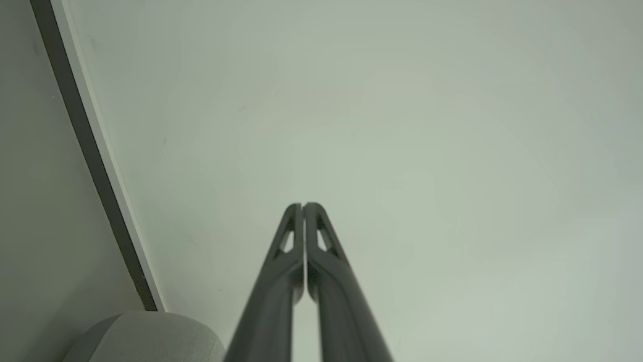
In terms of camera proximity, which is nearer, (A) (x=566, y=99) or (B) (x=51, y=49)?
(B) (x=51, y=49)

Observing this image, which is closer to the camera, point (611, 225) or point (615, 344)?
point (611, 225)

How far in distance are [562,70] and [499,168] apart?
0.731 feet

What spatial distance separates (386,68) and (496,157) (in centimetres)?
32.4

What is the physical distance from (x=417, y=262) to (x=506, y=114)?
42.9 cm

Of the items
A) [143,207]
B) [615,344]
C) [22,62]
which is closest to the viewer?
[22,62]

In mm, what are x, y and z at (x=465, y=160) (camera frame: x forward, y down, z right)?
(692, -46, 319)

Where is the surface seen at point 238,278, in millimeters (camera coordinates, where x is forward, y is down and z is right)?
(853, 287, -243)

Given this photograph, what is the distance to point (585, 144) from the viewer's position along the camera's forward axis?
0.678 m

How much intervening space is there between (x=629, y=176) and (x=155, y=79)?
3.531ft

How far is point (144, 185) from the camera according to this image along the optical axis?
0.691 meters

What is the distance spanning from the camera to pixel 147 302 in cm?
88.4

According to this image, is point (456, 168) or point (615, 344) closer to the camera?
point (456, 168)

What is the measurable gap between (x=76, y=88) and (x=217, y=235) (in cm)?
45.2

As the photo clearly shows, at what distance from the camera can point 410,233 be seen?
791 millimetres

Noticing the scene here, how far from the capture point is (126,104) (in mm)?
596

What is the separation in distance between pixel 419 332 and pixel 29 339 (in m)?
1.030

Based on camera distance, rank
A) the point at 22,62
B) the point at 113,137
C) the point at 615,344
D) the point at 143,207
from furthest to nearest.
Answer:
the point at 615,344 → the point at 143,207 → the point at 113,137 → the point at 22,62

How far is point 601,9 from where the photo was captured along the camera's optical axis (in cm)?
55.2

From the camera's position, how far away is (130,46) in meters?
0.542

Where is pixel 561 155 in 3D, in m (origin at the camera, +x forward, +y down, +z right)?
(0.691, -0.055, 0.531)

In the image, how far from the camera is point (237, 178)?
694 mm

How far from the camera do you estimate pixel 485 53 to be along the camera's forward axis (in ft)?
1.918
